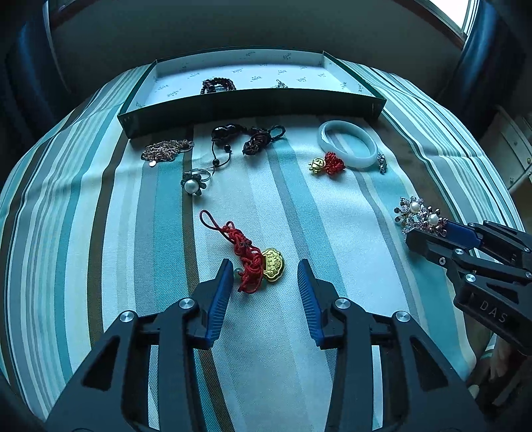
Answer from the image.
How far should the jaws open to grab the gold charm at column 274, row 263? Give it in m.
Answer:
0.013 meters.
How long is it, the gold charm at column 274, row 263?
A: 0.038 meters B: 0.022 meters C: 0.122 meters D: 0.068 meters
Answer:
B
what is distance between the striped cloth at column 102, row 233 and the gold charm at column 274, row 263
A: 0.208 meters B: 0.142 meters
Answer:
B
